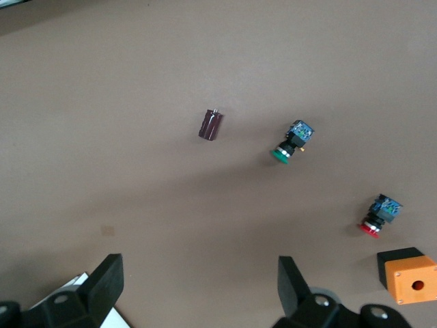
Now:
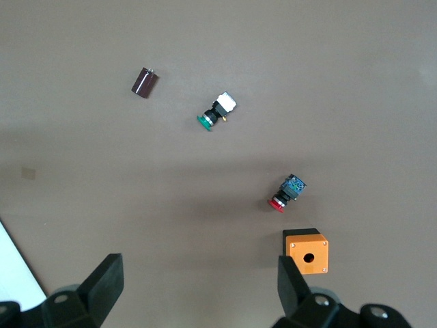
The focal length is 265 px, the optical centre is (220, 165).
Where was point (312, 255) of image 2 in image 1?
[421, 283]
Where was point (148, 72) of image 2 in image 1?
[213, 113]
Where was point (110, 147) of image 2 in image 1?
[184, 194]
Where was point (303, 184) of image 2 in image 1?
[399, 205]
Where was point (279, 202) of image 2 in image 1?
[372, 227]
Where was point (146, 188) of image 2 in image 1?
[225, 229]
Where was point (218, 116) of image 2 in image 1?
[294, 147]
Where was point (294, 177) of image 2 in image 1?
[387, 198]
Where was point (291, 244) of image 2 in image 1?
[396, 272]
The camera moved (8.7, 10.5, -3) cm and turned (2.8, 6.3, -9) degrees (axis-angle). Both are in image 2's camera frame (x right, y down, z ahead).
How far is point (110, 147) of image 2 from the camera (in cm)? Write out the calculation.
Match in image 1: (184, 194)
Lens distortion: small
Without the rotation = (184, 194) rotated by (-2.8, -6.3, 9) degrees = (148, 199)
Shift in y = 199 - 147 = 52 px
Pixels from centre = 199 - 165 = 34 px
Depth = (focal length * move down - pixels from centre * move ahead) / shift = (265 * 10.5 - 34 * (-3)) / 52 = (2782.5 - (-102)) / 52 = 2884.5 / 52 = 55.5 cm
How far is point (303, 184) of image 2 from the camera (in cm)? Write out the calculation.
Match in image 1: (399, 205)
Lens distortion: small
Without the rotation = (399, 205) rotated by (-2.8, -6.3, 9) degrees = (352, 239)
Shift in y = 239 - 184 = 55 px
Pixels from centre = 239 - 165 = 74 px
Depth = (focal length * move down - pixels from centre * move ahead) / shift = (265 * 10.5 - 74 * (-3)) / 55 = (2782.5 - (-222)) / 55 = 3004.5 / 55 = 54.6 cm
